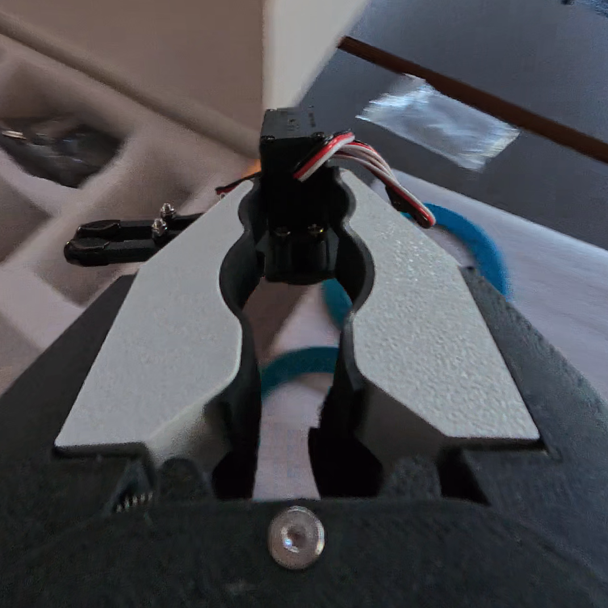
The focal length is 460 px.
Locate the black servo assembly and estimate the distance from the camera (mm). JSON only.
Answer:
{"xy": [292, 205], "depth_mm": 136}

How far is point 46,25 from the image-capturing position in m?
0.324

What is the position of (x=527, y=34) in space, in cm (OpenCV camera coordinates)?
(21.3, -25.7, 39.4)

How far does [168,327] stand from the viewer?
0.275 feet

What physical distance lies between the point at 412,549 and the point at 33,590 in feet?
0.129

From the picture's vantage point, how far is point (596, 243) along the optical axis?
30.7 cm

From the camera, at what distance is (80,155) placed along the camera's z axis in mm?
306

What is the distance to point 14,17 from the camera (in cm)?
33.4

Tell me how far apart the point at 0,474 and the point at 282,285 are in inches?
10.01

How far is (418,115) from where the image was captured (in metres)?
0.358

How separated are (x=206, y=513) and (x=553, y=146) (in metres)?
0.381

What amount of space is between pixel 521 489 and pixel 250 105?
0.853 feet

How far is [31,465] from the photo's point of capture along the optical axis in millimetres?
66

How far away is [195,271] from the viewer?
9.5 cm

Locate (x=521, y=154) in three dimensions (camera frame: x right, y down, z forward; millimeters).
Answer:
(170, -119, 340)
